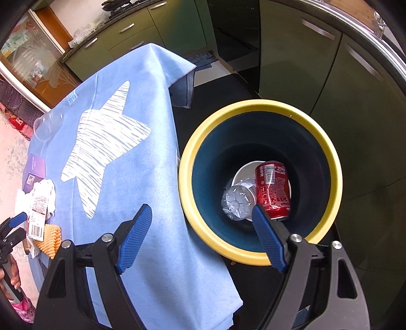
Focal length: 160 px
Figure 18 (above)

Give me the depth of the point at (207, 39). 1.14 m
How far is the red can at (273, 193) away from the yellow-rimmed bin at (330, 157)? 0.12 m
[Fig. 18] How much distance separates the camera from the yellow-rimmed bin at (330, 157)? 0.17 m
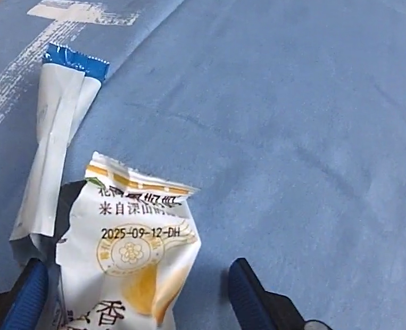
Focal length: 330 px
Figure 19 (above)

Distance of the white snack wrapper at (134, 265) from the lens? 0.10 m
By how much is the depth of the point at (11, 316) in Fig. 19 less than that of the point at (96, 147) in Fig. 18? 0.13 m
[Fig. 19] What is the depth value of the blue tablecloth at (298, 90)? 0.17 m
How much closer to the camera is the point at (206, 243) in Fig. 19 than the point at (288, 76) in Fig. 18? 0.39 m
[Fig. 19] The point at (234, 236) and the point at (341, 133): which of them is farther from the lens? the point at (341, 133)
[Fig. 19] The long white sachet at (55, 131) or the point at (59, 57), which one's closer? the long white sachet at (55, 131)
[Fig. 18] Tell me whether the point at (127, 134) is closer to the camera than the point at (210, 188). yes
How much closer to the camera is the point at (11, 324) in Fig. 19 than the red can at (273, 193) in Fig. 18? 0.18 m
